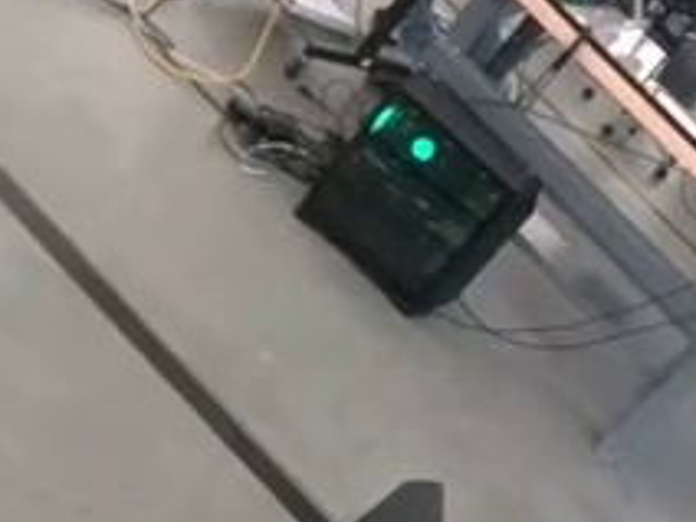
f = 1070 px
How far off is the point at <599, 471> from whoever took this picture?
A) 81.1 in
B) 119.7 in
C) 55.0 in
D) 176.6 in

B

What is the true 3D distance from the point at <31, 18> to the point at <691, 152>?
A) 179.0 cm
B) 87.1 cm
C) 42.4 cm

A

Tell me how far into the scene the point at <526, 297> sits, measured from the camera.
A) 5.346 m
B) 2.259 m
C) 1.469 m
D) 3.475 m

D

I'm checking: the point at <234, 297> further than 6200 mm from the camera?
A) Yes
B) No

B

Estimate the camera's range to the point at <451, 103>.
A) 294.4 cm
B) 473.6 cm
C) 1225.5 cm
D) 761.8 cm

A

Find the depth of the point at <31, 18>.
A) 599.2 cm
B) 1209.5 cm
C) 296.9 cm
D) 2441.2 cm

C

